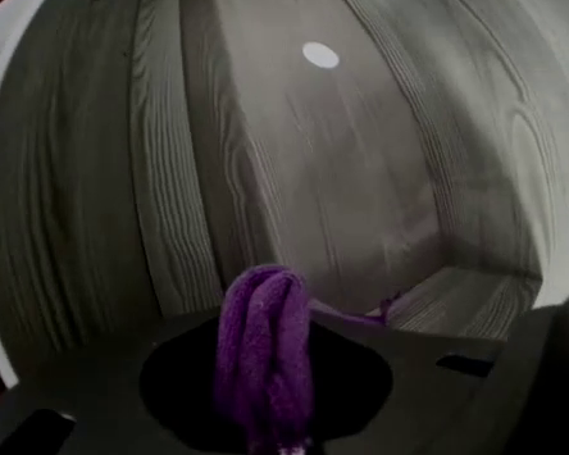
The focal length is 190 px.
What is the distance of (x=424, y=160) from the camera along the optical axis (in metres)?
0.200

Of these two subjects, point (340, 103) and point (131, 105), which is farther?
point (340, 103)

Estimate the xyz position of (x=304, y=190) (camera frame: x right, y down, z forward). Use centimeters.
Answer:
(1.7, -3.1, 16.1)

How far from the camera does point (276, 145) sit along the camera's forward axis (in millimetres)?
157

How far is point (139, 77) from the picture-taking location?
11.2 cm

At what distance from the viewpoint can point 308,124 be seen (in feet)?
0.541

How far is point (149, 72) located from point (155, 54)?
0.026m

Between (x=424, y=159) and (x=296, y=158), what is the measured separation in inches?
6.33

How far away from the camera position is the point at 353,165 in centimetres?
17.4

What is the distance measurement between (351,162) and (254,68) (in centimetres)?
13.3

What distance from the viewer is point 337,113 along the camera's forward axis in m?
0.173

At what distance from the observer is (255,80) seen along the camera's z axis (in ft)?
0.507

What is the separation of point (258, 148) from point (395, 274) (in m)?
0.177

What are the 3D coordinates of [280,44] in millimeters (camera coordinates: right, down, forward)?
(4, -202, 163)

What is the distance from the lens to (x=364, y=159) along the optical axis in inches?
6.97

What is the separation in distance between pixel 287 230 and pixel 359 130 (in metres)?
0.124

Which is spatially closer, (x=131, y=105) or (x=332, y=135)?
(x=131, y=105)

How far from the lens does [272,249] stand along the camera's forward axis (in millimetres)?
151

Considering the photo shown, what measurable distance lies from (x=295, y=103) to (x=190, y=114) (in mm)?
98

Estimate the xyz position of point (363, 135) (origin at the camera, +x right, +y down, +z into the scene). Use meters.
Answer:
(0.081, -0.090, 0.178)
